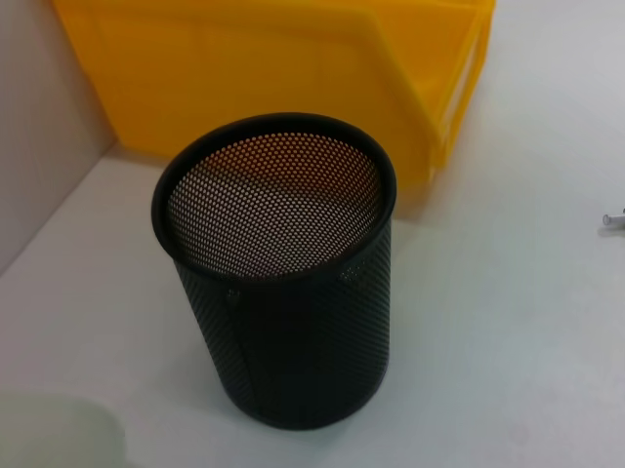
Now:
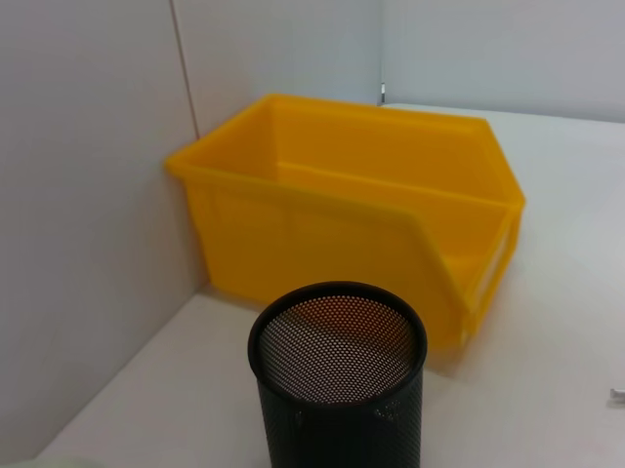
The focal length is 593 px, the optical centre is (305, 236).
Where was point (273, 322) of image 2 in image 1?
[185, 180]
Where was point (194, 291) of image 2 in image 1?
[100, 154]
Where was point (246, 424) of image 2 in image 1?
[179, 305]
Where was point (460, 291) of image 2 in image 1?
[428, 114]
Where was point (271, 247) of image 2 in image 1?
[183, 84]
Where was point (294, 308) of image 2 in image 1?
[215, 156]
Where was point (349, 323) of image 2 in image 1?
[290, 169]
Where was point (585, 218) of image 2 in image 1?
[557, 23]
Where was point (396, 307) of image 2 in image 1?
[351, 140]
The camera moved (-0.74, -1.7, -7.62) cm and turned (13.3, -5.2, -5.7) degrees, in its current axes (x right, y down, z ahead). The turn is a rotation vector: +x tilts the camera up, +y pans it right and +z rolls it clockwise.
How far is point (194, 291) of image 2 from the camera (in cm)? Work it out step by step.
Same point in image 1: (100, 154)
Lens distortion: small
Without the rotation = (100, 154) rotated by (-13.3, 5.2, 5.7) degrees = (162, 276)
Shift in x = 162 - 194 = -32 px
Pixels from centre = 162 - 305 = -143 px
Depth = (focal length · move right - pixels from centre · move ahead) / shift = (593 · (-0.74) - (-143) · (-7.62)) / (-32) = (-438.82 - 1089.66) / (-32) = -1528.48 / (-32) = 47.8 cm
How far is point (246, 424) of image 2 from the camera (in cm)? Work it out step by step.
Same point in image 1: (179, 305)
Lens distortion: small
Without the rotation = (179, 305) rotated by (-13.3, 5.2, 5.7) degrees = (216, 438)
Shift in x = 216 - 246 = -30 px
Pixels from centre = 216 - 305 = -89 px
Depth = (focal length · move right - pixels from centre · move ahead) / shift = (593 · (-0.74) - (-89) · (-7.62)) / (-30) = (-438.82 - 678.18) / (-30) = -1117 / (-30) = 37.2 cm
